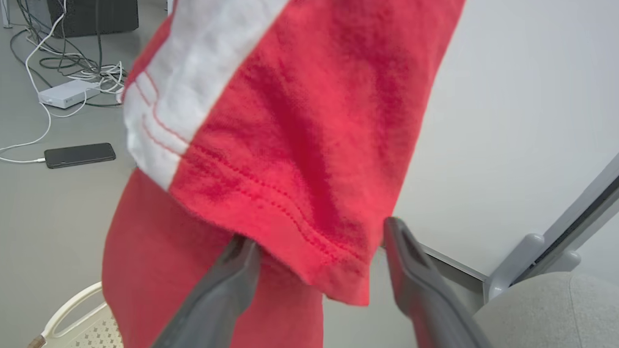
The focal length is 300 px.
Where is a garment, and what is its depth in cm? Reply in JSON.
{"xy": [278, 85], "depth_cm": 8.2}
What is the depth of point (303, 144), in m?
0.090
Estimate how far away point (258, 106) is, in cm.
8.5
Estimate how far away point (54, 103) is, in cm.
93.6
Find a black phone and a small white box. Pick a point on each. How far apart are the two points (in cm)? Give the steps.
Black phone: at (64, 157), depth ≈ 76.8 cm
Small white box: at (62, 96), depth ≈ 95.2 cm
Offset across the image ≈ 29.8 cm
Depth offset = 95.2 - 76.8 = 18.4 cm
Total distance = sqrt(offset across the image^2 + depth offset^2) = sqrt(29.8^2 + 18.4^2) = 35.0 cm
